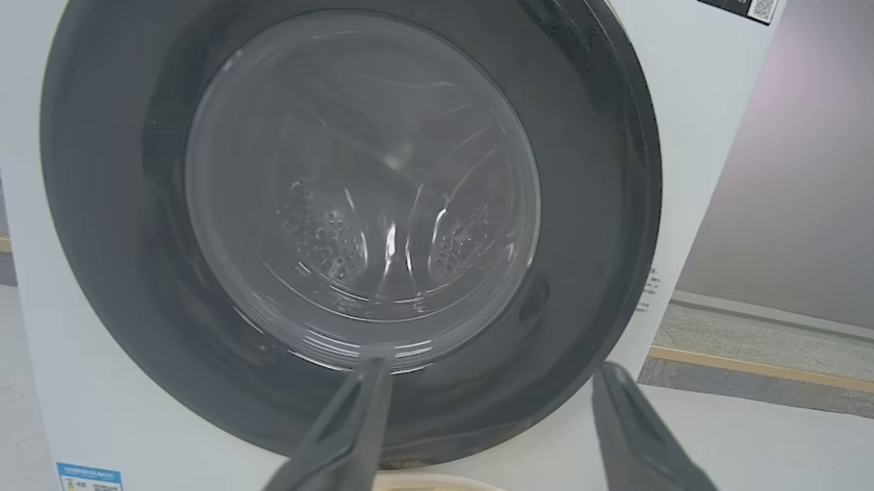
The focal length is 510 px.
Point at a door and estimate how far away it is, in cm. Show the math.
Position in the image: (104, 218)
Opposite edges: (51, 211), (659, 211)
Apparent size = 659 - 51 = 608 px
Real size ≈ 47.5 cm
Depth = focal length × real size / apparent size = 510 × 47.5 / 608 = 39.8 cm
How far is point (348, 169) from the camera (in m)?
0.457
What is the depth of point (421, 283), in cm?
51.0
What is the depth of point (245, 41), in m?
0.384
